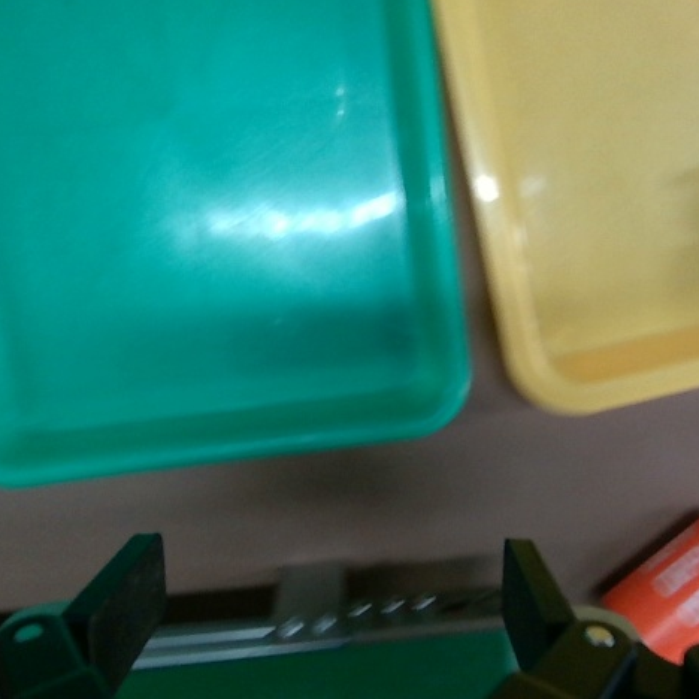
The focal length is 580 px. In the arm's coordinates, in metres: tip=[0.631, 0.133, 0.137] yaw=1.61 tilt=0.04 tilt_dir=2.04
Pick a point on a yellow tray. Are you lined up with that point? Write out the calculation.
Yellow tray: pixel (610, 100)
Going straight down, the gripper lands at: (344, 441)
Error right in the image ~ 0.136 m
Error up in the image ~ 0.166 m
Image right, in the arm's axes = (cos(yaw), sin(yaw)) = (cos(1.61), sin(1.61)) = (-0.039, 0.999)
Image up, in the arm's axes = (-sin(yaw), cos(yaw)) = (-0.999, -0.039)
Move = error right * image right + error up * image up = 0.136 * (-0.039, 0.999) + 0.166 * (-0.999, -0.039) = (-0.171, 0.129) m
New position = tip + move = (0.631, 0.133) + (-0.171, 0.129) = (0.460, 0.262) m
Distance to move = sqrt((-0.171)**2 + 0.129**2) = 0.214 m
Lined up (within 0.02 m)? 0.214 >= 0.02, so no
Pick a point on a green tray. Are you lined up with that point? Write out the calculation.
Green tray: pixel (172, 191)
Going straight down, the gripper lands at: (344, 441)
Error right in the image ~ -0.082 m
Error up in the image ~ 0.122 m
Image right, in the arm's axes = (cos(yaw), sin(yaw)) = (cos(1.61), sin(1.61)) = (-0.039, 0.999)
Image up, in the arm's axes = (-sin(yaw), cos(yaw)) = (-0.999, -0.039)
Move = error right * image right + error up * image up = -0.082 * (-0.039, 0.999) + 0.122 * (-0.999, -0.039) = (-0.119, -0.087) m
New position = tip + move = (0.631, 0.133) + (-0.119, -0.087) = (0.512, 0.046) m
Distance to move = sqrt((-0.119)**2 + (-0.087)**2) = 0.147 m
Lined up (within 0.02 m)? 0.147 >= 0.02, so no
